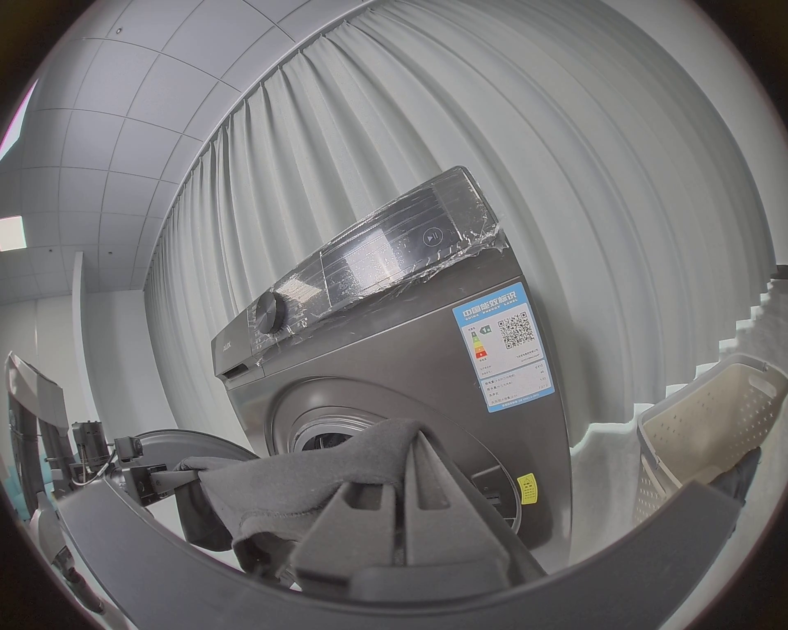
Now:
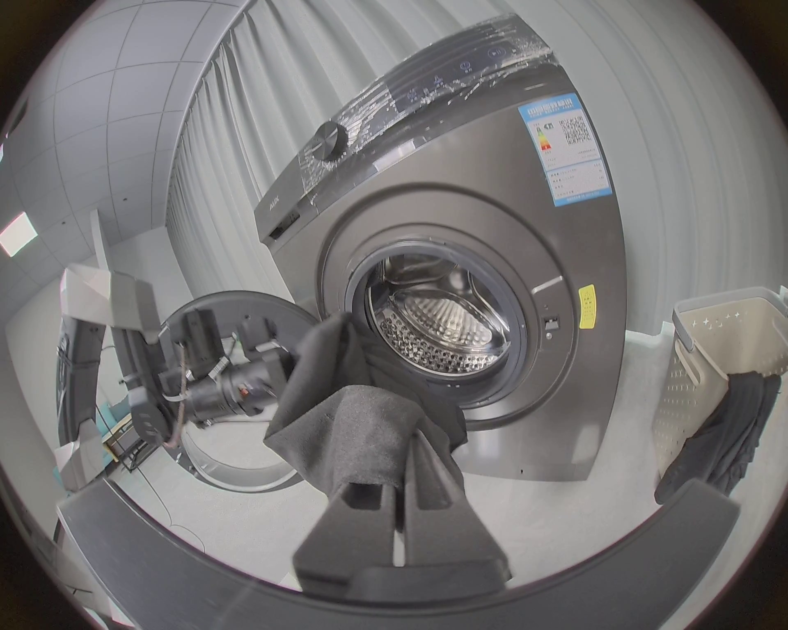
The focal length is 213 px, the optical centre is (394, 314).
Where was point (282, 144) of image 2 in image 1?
[258, 252]
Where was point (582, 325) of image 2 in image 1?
[525, 502]
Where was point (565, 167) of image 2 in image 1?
[501, 374]
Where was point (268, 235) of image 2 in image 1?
[222, 373]
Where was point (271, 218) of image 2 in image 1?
[224, 361]
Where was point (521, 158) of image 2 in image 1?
[453, 366]
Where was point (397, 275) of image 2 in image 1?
hidden
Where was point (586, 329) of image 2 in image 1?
[529, 505]
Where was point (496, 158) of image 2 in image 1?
[427, 365]
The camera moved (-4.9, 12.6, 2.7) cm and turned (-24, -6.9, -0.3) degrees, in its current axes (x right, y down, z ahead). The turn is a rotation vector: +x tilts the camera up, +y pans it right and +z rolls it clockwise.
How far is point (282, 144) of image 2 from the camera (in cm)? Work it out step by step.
In image 1: (258, 252)
Lens distortion: too large to triangulate
Estimated depth: about 82.0 cm
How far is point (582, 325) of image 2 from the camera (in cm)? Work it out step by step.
In image 1: (525, 502)
Lens distortion: too large to triangulate
Estimated depth: about 20.7 cm
